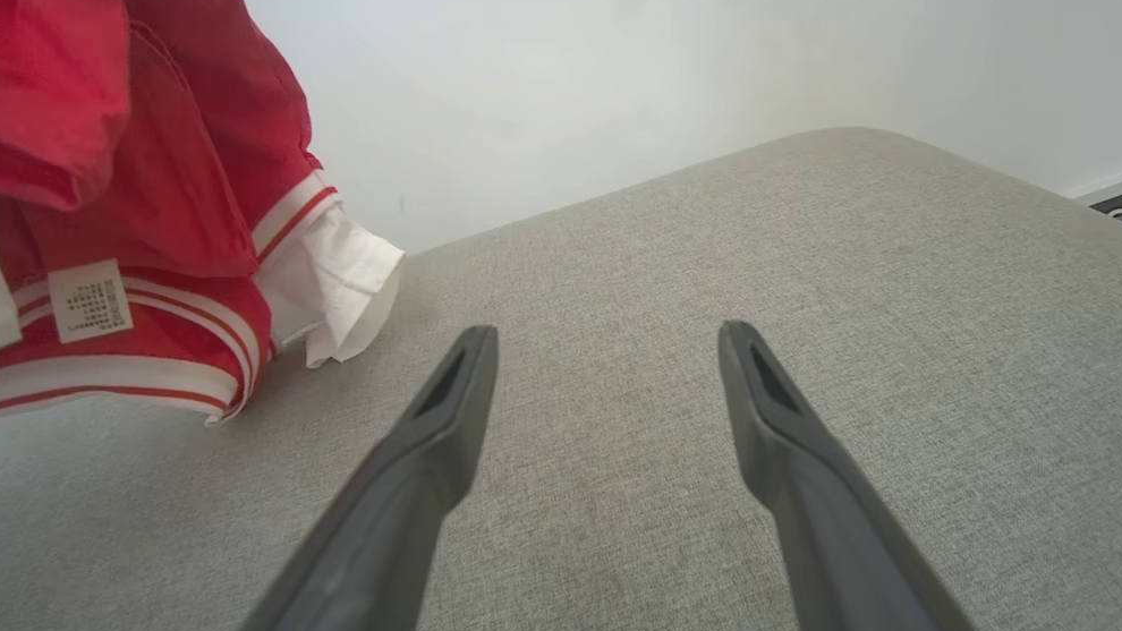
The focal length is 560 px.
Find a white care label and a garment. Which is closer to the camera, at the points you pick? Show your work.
White care label: at (86, 287), depth ≈ 20.3 cm
Garment: at (107, 100), depth ≈ 16.4 cm
Compare the depths: 16.4 < 20.3
Closer to the camera: garment
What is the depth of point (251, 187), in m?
0.252
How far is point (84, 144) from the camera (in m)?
0.154
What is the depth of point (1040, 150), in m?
0.698
